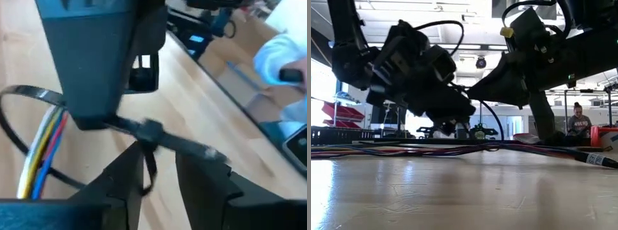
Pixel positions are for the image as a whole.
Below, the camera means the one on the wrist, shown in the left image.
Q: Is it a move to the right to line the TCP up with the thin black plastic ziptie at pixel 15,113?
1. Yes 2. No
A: 2.
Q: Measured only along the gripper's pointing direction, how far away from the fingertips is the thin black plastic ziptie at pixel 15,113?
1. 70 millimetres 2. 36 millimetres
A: 1.
